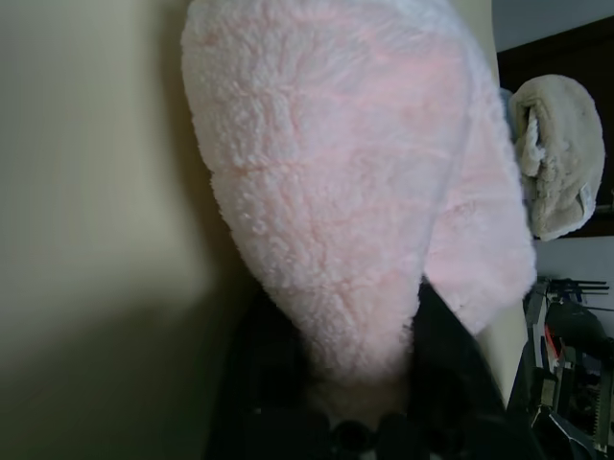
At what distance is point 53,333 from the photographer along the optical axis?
0.073 meters

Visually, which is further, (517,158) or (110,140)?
(517,158)

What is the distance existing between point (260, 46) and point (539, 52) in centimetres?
240.4

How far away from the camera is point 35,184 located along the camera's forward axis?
0.236 feet

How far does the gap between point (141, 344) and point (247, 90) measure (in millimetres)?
61

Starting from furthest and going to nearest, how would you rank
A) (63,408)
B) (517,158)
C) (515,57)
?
1. (515,57)
2. (517,158)
3. (63,408)

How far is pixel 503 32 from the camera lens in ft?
6.479

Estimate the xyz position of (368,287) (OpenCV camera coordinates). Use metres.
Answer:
(0.014, 0.012, 0.081)

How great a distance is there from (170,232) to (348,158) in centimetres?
4.8

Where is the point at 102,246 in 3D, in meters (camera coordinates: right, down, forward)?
(-0.044, 0.003, 0.081)

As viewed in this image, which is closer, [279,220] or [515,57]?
[279,220]

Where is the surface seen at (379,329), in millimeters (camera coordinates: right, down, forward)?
(16, 21, 81)

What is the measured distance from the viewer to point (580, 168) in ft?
1.242

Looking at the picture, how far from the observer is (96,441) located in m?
0.079

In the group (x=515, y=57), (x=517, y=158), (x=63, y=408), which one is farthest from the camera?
(x=515, y=57)

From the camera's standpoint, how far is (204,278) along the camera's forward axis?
0.102 metres

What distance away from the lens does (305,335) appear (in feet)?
0.270

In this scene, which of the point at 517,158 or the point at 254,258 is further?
the point at 517,158

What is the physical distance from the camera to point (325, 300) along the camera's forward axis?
7.9 cm

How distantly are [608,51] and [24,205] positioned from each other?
243.7cm

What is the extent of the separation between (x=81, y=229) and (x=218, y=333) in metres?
0.045

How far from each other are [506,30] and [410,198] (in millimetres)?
2389

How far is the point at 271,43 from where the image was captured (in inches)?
2.96
